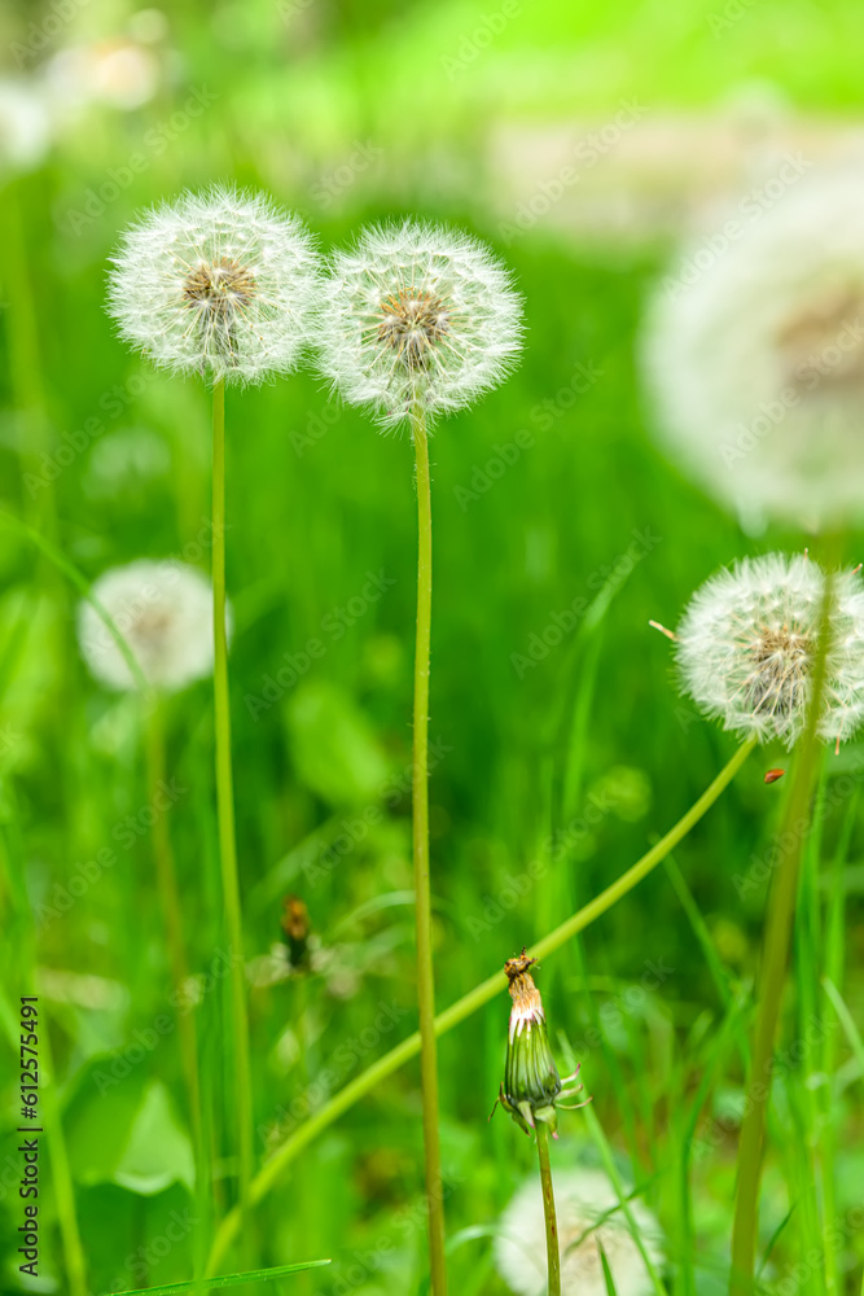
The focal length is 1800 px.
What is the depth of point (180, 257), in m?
0.404
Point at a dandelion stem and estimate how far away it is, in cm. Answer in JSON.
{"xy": [226, 808], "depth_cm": 40.9}
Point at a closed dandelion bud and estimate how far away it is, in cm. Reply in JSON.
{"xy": [530, 1055], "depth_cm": 36.2}
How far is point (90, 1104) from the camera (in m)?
0.500
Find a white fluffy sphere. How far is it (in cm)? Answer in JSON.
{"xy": [416, 322], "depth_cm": 38.6}
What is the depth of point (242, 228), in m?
0.405
